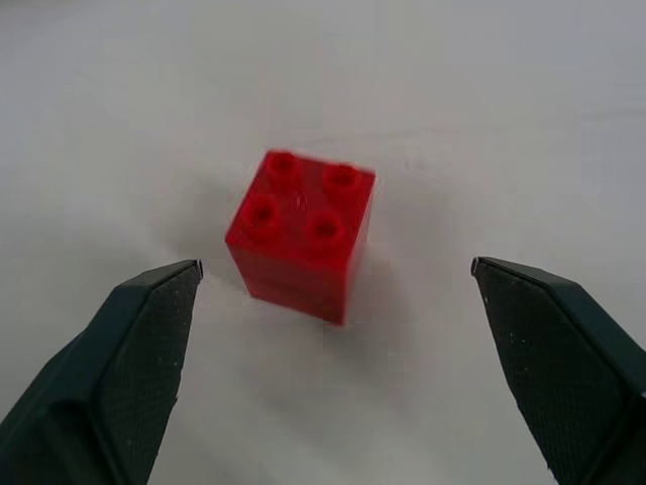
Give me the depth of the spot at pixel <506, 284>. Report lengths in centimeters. 8.7cm
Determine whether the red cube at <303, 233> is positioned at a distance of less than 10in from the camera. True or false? true
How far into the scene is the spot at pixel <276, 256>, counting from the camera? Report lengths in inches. 4.2in
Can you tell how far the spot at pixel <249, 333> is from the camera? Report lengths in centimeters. 12.9cm
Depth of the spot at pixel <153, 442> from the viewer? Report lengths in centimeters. 7.2cm
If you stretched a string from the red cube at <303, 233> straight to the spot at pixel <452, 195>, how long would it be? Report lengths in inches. 2.9in
